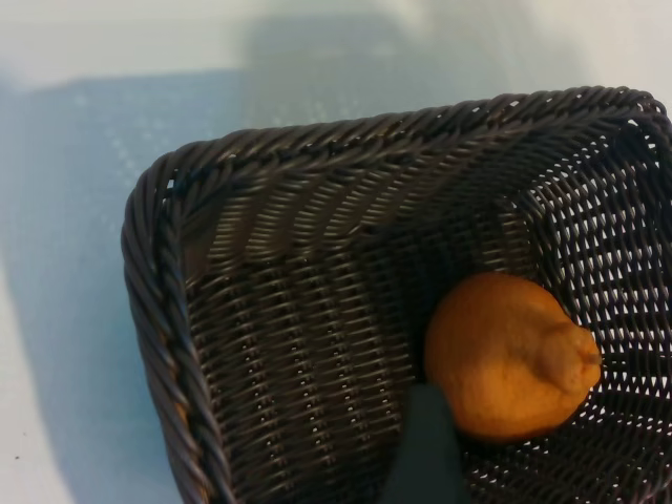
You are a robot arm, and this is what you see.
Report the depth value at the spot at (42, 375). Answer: 190 mm
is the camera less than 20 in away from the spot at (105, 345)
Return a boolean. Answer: true
